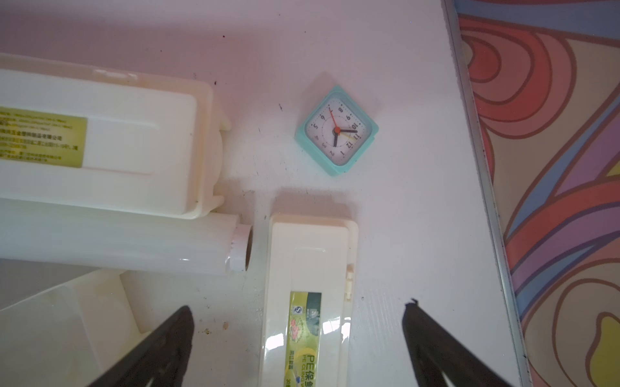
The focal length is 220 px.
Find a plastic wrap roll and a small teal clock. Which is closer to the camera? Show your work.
Plastic wrap roll: pixel (46, 233), depth ~ 16.9 cm
Small teal clock: pixel (336, 132), depth ~ 20.6 cm
Comparison: 16.9 < 20.6
Closer: plastic wrap roll
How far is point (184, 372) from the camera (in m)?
0.087
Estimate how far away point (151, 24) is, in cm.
22.2
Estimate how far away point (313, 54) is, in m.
0.238
